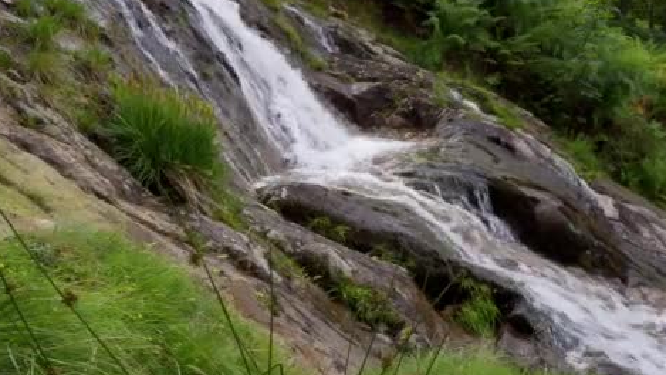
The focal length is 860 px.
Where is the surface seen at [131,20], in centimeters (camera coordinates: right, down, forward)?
(-186, -154, 796)

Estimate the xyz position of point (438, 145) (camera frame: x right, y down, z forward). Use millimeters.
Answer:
(1127, -449, 9343)

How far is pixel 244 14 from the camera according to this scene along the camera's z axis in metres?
10.5

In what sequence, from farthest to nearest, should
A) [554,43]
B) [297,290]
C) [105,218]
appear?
[554,43]
[297,290]
[105,218]

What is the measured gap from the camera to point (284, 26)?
1101 centimetres

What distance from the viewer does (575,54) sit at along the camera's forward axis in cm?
1290

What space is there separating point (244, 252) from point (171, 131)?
99cm

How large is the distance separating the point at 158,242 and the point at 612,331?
4579 mm

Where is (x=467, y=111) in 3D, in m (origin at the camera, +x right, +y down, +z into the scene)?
(1.59, -0.90, 10.29)

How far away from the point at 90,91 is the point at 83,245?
2758 millimetres

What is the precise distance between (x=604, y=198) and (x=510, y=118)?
158 centimetres

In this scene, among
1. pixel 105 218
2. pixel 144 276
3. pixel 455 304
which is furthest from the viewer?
pixel 455 304

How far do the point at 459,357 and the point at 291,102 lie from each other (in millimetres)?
5830

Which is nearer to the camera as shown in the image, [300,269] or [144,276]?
[144,276]

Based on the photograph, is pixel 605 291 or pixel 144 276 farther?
pixel 605 291

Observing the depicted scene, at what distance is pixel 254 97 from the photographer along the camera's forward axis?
9.09 meters

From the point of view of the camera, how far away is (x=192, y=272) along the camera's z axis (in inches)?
145

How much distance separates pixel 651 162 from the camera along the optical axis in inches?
500

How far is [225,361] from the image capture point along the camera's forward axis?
2843 millimetres

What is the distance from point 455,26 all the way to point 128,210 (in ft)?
30.1

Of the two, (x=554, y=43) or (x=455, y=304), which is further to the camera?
(x=554, y=43)

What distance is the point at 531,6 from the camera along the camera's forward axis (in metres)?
13.5

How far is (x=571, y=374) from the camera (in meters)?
5.75
